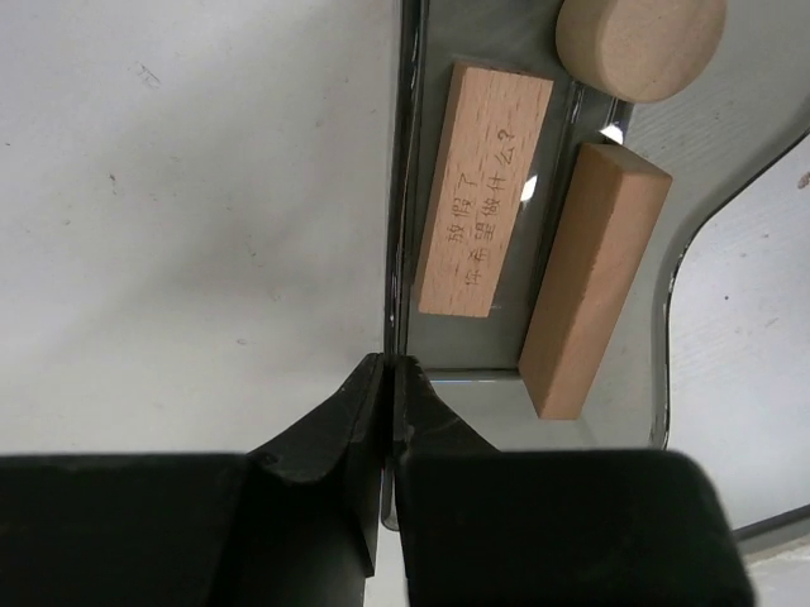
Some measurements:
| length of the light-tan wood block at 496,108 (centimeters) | 6.9 |
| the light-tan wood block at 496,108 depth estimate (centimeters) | 12.3 |
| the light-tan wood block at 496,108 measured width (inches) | 0.9 |
